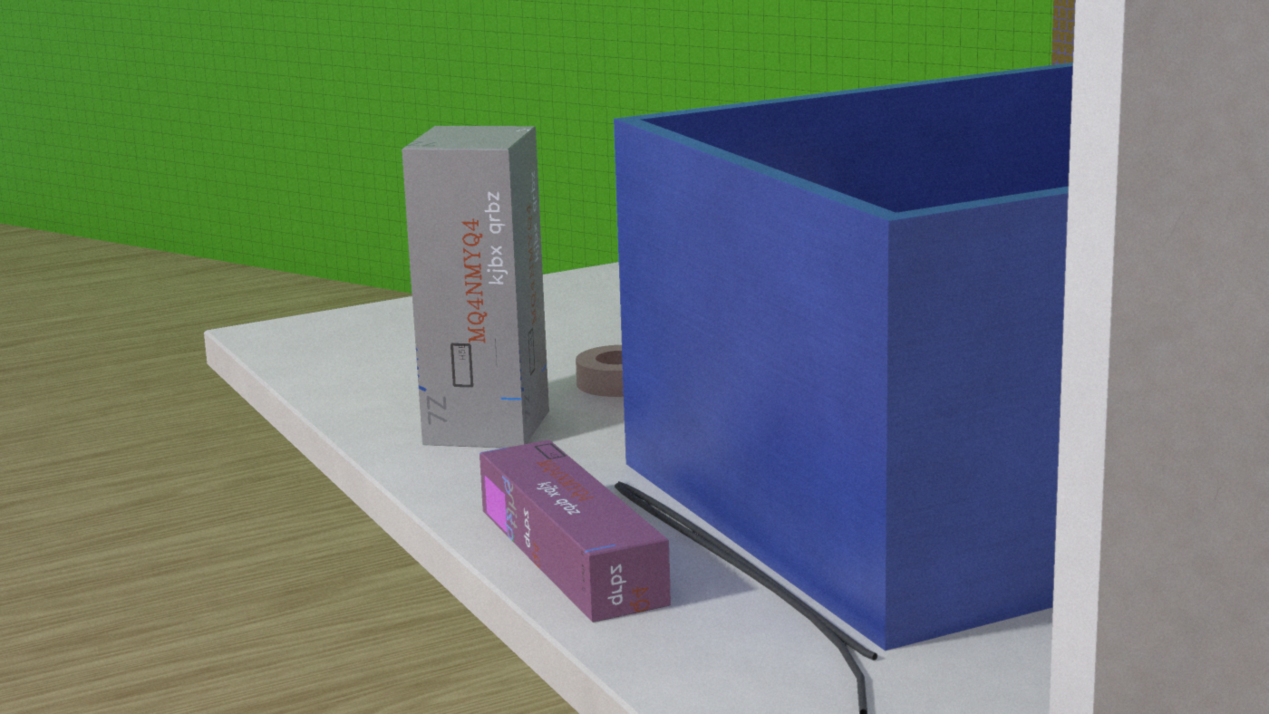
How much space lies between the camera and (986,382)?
95.9 centimetres

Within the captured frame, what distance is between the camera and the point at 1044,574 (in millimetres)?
1009

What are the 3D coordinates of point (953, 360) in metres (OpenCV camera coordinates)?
(0.154, 0.002, 0.946)

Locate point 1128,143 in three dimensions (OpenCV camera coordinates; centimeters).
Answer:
(13.6, -5.9, 54.0)

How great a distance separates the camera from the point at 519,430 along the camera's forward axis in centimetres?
126.2

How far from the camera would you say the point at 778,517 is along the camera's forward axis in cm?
105.8

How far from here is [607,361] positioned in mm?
1397

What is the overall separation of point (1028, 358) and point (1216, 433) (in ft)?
1.255

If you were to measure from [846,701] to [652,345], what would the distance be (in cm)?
30.9

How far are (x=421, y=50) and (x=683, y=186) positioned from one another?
3247 millimetres

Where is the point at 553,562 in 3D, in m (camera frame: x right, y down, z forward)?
(-0.044, 0.111, 1.059)

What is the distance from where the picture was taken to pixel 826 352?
981 millimetres

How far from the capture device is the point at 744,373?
106.6 cm

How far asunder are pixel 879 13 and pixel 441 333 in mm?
2503

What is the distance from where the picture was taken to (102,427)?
12.010ft

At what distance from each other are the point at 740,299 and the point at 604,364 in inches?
12.67

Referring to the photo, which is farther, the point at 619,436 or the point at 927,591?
the point at 619,436

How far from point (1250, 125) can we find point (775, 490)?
0.524 metres

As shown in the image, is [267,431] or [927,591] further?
[267,431]

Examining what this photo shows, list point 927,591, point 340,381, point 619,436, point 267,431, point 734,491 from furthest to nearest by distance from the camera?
point 267,431
point 340,381
point 619,436
point 734,491
point 927,591

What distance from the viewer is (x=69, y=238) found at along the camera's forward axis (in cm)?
506.5

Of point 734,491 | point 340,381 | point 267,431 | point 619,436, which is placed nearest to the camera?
point 734,491
